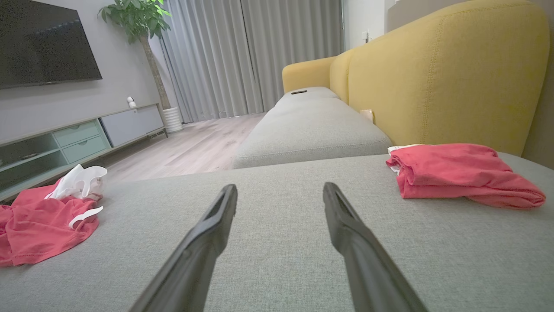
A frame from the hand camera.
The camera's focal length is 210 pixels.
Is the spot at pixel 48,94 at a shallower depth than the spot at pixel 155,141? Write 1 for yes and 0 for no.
1
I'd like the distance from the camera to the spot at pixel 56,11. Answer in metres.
1.93
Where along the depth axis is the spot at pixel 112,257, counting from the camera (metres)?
0.29
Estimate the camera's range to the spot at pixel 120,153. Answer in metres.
2.65
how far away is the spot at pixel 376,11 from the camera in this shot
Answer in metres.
1.69
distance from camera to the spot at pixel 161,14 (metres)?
2.90
